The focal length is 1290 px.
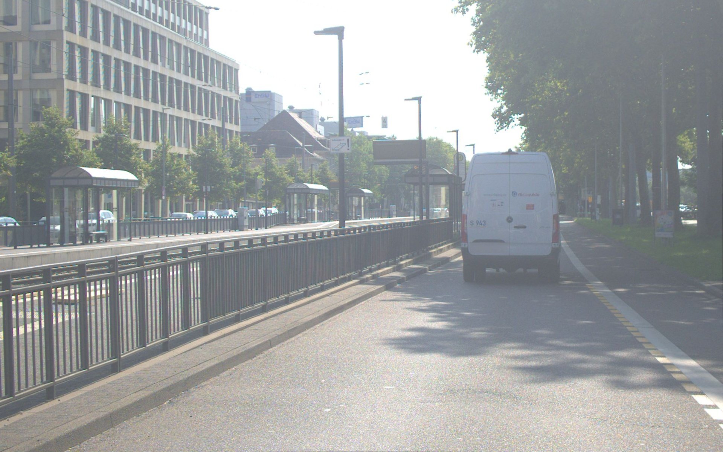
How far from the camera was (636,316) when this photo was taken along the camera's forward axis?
18418 mm

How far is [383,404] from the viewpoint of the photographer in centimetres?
995

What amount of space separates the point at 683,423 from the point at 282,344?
17.4 ft

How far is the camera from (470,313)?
18504mm

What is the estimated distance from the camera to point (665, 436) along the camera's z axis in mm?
8736

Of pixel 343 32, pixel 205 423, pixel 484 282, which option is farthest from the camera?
pixel 484 282

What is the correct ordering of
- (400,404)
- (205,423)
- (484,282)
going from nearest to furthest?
(205,423)
(400,404)
(484,282)

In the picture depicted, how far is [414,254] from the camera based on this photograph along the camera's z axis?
31.7 meters

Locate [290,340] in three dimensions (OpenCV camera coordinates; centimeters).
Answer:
(-74, 128, 1397)

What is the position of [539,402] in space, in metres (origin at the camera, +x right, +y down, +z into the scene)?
(1.42, 1.42, 10.20)

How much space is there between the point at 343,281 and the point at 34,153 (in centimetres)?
5979

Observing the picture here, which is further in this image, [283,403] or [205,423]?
[283,403]

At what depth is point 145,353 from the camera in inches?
438

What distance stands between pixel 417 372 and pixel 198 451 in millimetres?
4138

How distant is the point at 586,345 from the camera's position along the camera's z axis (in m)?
14.4

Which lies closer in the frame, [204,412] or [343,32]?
[204,412]

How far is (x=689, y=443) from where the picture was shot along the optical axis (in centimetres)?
855

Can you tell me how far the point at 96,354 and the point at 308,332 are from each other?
364cm

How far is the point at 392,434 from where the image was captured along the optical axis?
8654mm

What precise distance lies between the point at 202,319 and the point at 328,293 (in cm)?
693

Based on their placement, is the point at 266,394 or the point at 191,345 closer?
the point at 266,394

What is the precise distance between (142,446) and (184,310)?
4.25 m

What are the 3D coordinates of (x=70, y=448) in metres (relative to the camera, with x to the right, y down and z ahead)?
(-1.73, 1.35, 7.73)
